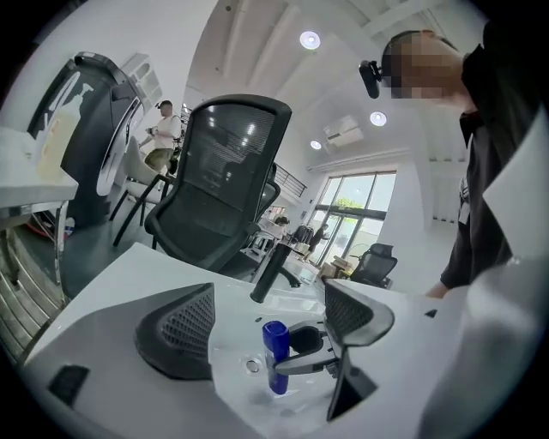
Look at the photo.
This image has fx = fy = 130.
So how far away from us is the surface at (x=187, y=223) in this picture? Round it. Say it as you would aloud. forty-three centimetres
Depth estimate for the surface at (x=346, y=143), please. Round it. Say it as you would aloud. four hundred forty-six centimetres
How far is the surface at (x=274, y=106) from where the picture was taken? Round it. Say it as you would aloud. twenty-seven centimetres
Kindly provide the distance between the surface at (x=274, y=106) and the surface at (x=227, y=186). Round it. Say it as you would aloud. twenty-six centimetres
